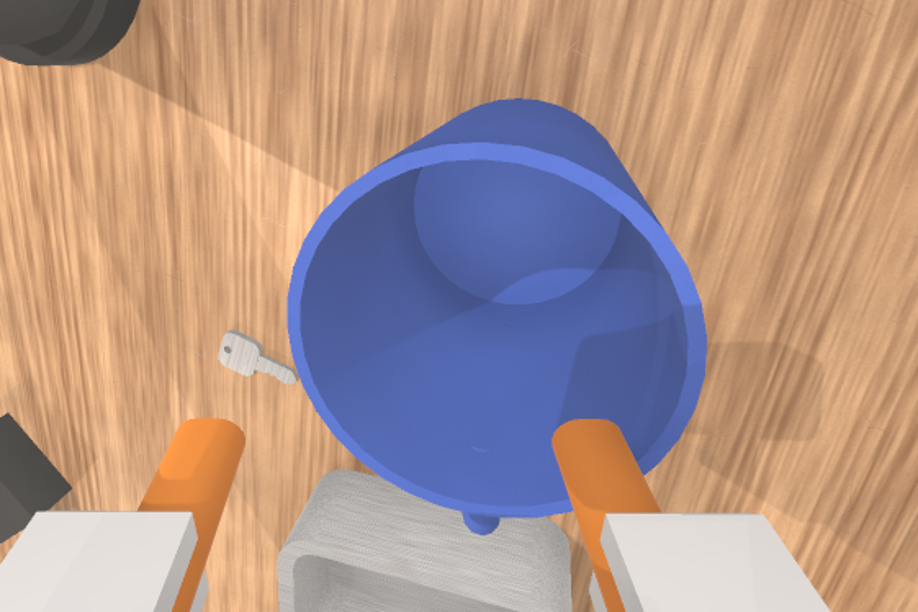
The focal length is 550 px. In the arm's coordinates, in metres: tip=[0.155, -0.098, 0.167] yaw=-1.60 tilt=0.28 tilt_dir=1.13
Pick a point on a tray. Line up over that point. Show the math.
Tray: at (419, 553)
Going straight down, the gripper lands at: (472, 252)
Gap right in the picture: about -0.012 m
Gap up in the picture: about -0.119 m
Picture right, in the arm's axes = (cos(yaw), sin(yaw)) = (cos(-1.60), sin(-1.60)) = (-0.029, -1.000)
Picture up, in the arm's axes = (-sin(yaw), cos(yaw)) = (1.000, -0.029)
Move = gap right * picture right + gap up * picture up = -0.012 * (-0.029, -1.000) + (-0.119) * (1.000, -0.029) = (-0.119, 0.015) m
Target = tip + move = (0.155, -0.098) + (-0.119, 0.015) = (0.036, -0.083) m
Length of the move = sqrt((-0.119)^2 + 0.015^2) = 0.120 m
Lined up already (within 0.02 m)? 0.120 >= 0.02, so no
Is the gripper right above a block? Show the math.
Block: at (4, 477)
Going straight down, the gripper lands at: (472, 252)
Gap right in the picture: about -0.248 m
Gap up in the picture: about -0.147 m
Picture right, in the arm's axes = (cos(yaw), sin(yaw)) = (cos(-1.60), sin(-1.60)) = (-0.029, -1.000)
Picture up, in the arm's axes = (-sin(yaw), cos(yaw)) = (1.000, -0.029)
Move = gap right * picture right + gap up * picture up = -0.248 * (-0.029, -1.000) + (-0.147) * (1.000, -0.029) = (-0.140, 0.252) m
Target = tip + move = (0.155, -0.098) + (-0.140, 0.252) = (0.015, 0.154) m
Length of the move = sqrt((-0.140)^2 + 0.252^2) = 0.288 m
Lined up (within 0.02 m)? 0.288 >= 0.02, so no
